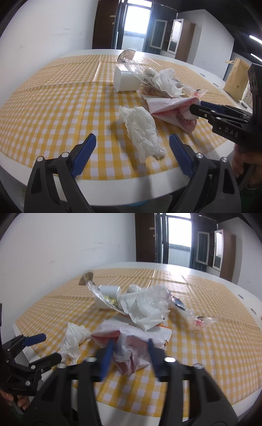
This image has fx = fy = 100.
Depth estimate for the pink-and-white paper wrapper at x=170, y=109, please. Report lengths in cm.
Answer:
18.5 cm
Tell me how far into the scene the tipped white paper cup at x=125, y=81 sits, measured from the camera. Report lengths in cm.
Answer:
24.3 cm
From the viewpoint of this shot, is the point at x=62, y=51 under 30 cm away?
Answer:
no
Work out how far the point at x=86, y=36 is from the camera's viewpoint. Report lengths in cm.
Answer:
132.6 cm
